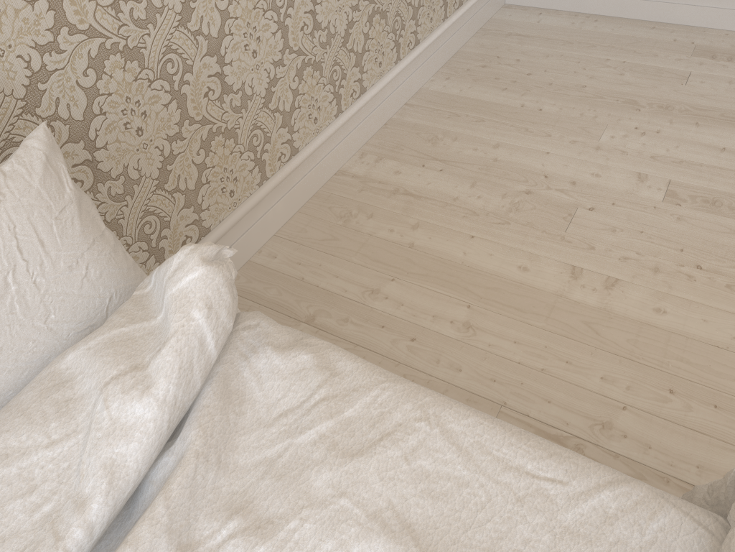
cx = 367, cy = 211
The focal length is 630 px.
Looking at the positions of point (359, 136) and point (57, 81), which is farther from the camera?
point (359, 136)

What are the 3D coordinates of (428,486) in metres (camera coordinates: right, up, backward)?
(0.06, -0.29, -0.66)

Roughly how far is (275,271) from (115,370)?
95 centimetres

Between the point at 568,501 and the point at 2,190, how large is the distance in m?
0.73

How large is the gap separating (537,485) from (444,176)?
1295mm

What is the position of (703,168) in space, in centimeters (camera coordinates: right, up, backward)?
(96, 12, -180)

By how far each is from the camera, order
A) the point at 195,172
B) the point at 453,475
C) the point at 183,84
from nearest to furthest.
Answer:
the point at 453,475 → the point at 183,84 → the point at 195,172

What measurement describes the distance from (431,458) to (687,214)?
4.17 ft

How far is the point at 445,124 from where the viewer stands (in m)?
2.11

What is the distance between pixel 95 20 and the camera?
1.12 meters

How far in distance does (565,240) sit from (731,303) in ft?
1.29

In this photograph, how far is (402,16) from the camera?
2.09m

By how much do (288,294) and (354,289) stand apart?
0.16 metres

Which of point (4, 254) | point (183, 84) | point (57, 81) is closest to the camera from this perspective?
point (4, 254)

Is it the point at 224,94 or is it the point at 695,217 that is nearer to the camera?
the point at 224,94

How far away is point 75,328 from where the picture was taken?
793 millimetres

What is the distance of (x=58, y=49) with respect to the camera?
1.08 m

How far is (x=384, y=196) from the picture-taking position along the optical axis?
6.04 ft

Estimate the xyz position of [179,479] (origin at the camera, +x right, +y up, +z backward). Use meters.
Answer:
(-0.19, -0.27, -0.64)

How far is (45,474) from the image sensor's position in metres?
0.64

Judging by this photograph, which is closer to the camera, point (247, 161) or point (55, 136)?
point (55, 136)

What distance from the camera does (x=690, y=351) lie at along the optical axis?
1.33 metres

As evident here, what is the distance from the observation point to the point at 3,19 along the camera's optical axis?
3.23 ft
